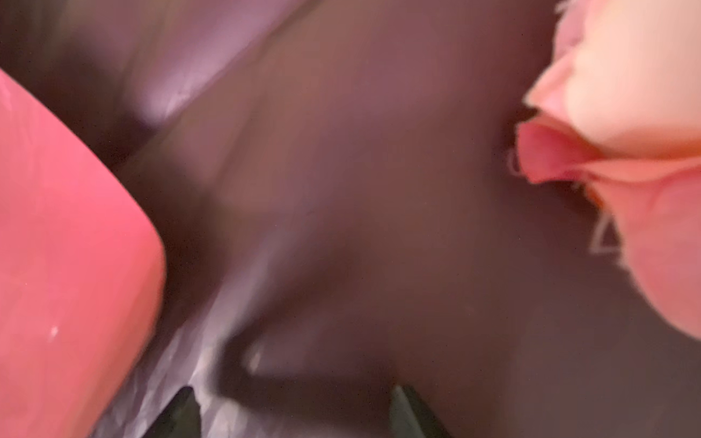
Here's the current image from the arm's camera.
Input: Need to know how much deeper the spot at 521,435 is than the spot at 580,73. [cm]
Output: Roughly 3 cm.
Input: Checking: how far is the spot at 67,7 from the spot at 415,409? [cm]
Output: Roughly 17 cm.
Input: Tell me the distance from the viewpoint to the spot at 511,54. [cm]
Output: Roughly 10 cm.
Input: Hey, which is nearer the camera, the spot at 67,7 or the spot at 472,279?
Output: The spot at 472,279.
